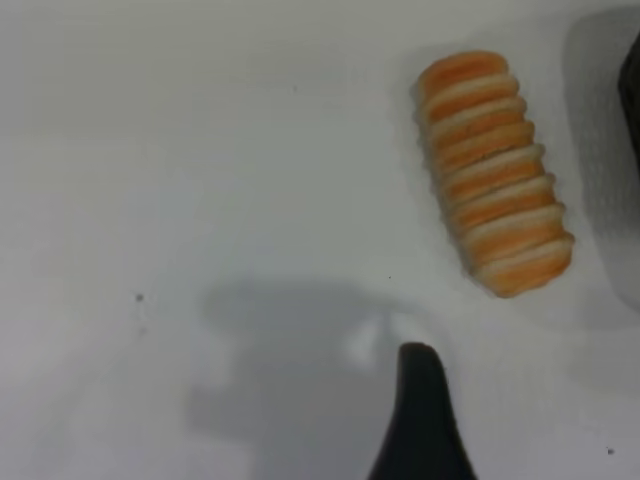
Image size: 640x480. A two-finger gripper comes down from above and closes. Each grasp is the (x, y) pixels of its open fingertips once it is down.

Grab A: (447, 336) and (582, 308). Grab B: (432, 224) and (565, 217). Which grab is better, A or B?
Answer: B

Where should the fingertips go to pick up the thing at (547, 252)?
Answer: [[422, 195], [555, 159]]

